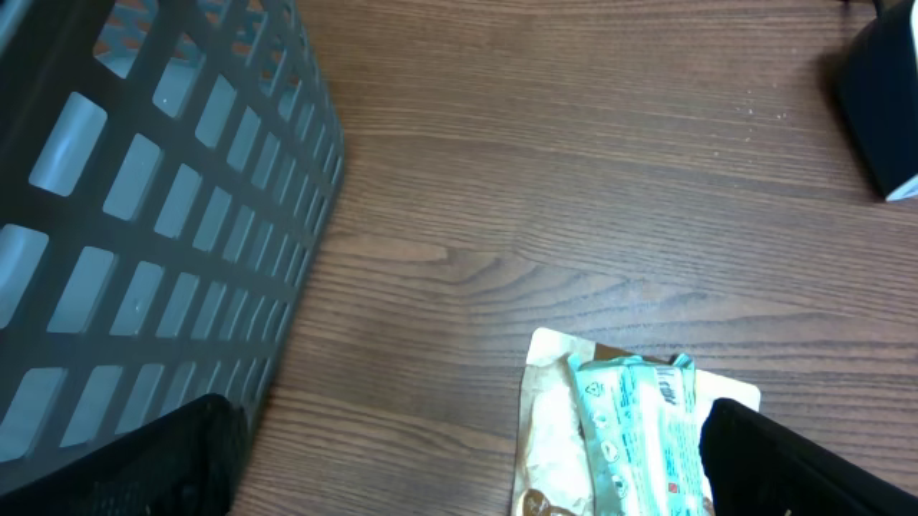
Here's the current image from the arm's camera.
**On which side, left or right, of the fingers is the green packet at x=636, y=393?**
Right.

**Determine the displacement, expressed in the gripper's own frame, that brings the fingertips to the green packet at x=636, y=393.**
Right 4.2 inches, down 5.0 inches and forward 5.9 inches.

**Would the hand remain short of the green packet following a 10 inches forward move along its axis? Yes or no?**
No.

